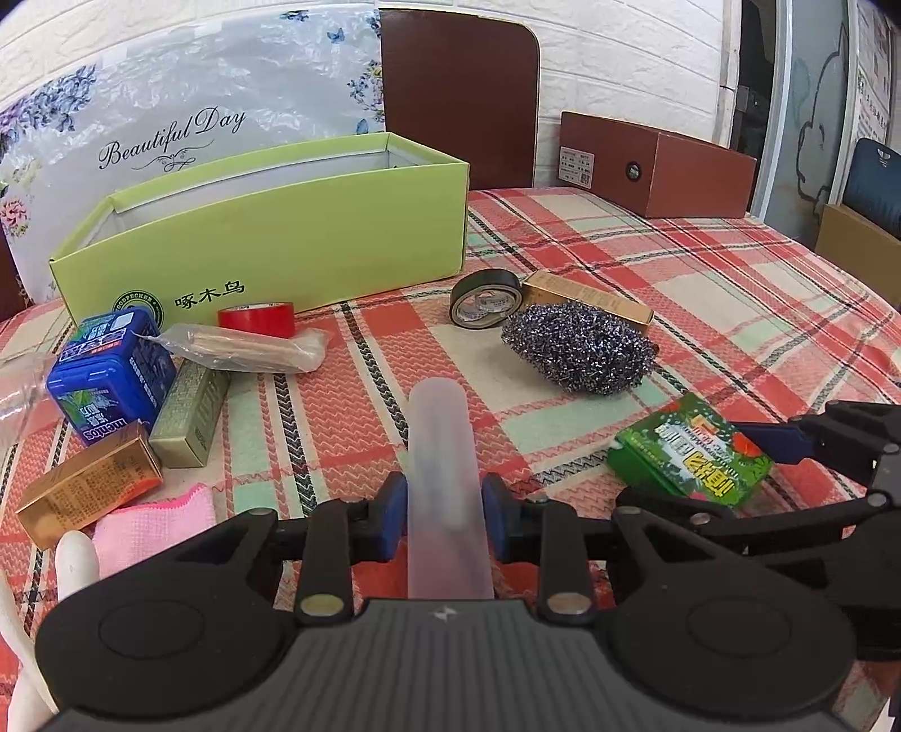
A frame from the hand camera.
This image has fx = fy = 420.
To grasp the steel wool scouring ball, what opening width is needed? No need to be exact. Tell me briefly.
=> 4 centimeters
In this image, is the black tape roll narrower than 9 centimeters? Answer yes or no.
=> Yes
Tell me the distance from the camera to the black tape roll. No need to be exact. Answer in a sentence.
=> The camera is 24 centimeters from the black tape roll.
